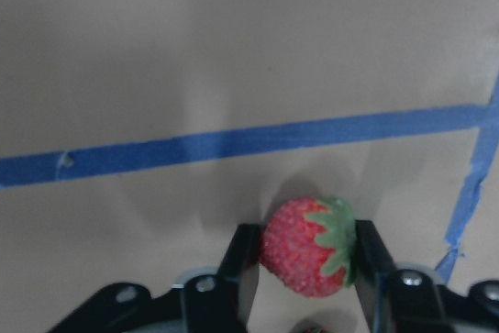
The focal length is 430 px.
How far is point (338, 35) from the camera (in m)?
0.117
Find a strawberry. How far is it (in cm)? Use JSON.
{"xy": [308, 237], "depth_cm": 13.0}
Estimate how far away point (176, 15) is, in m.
0.104
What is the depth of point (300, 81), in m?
0.121
